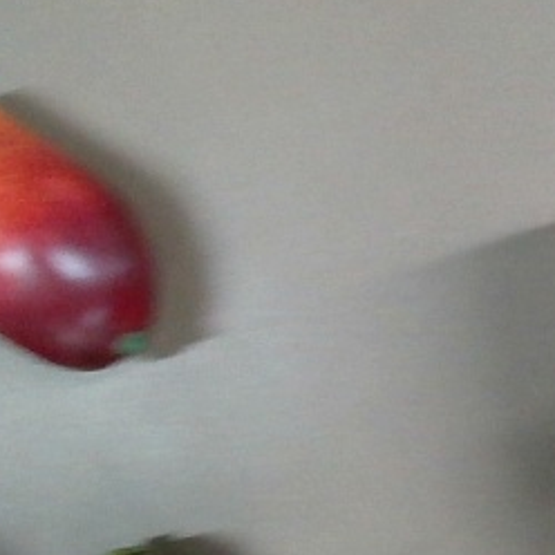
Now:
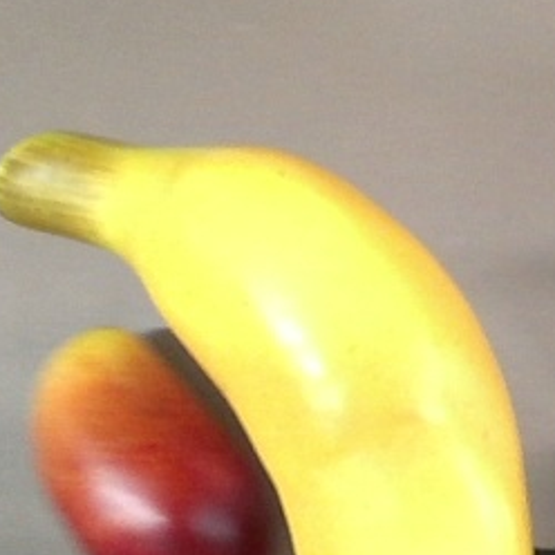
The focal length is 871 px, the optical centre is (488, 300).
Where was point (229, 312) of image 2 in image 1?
out of view
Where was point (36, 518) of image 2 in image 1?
out of view
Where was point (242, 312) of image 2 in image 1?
out of view
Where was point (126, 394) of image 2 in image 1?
out of view
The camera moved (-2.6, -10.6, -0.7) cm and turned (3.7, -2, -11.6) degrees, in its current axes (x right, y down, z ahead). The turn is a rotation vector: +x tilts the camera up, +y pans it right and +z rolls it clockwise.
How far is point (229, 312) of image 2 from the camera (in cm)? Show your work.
Match in image 1: out of view, so can't triangulate
Depth ≈ 12.1 cm
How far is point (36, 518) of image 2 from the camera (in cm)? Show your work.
Match in image 1: out of view, so can't triangulate
Depth ≈ 35.5 cm
